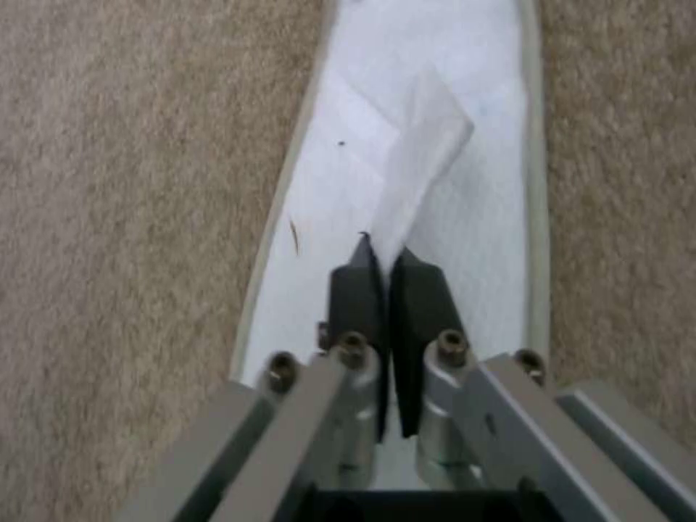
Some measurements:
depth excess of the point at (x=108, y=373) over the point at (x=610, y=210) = 49mm.
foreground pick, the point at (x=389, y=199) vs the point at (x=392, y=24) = The point at (x=389, y=199).
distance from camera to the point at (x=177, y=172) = 189mm.
